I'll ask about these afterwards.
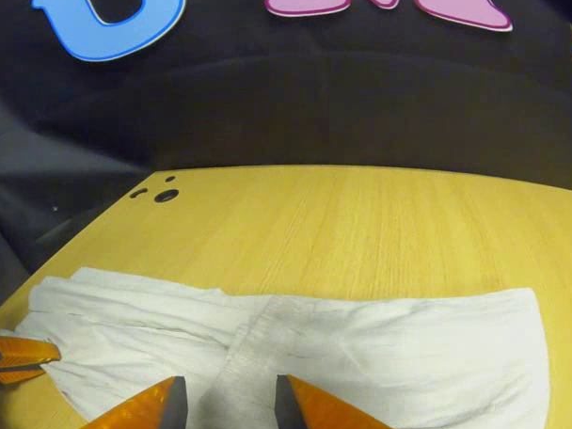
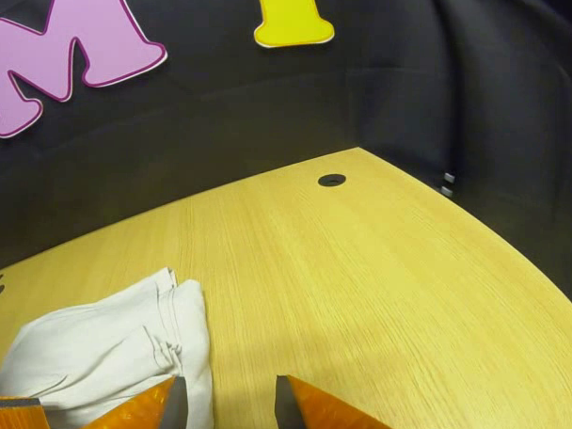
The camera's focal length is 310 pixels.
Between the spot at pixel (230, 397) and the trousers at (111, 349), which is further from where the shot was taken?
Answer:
The trousers at (111, 349)
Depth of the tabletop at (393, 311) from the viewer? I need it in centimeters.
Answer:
31.2 centimeters
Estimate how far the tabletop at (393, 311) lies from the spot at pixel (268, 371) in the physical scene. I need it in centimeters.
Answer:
15.8 centimeters
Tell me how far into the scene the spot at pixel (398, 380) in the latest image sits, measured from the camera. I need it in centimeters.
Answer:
23.5 centimeters
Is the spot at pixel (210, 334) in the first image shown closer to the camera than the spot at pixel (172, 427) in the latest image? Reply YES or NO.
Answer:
NO
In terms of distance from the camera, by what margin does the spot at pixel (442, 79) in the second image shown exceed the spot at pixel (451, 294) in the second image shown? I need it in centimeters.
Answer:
28.2 centimeters
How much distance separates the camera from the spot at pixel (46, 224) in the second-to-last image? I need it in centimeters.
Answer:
69.6 centimeters
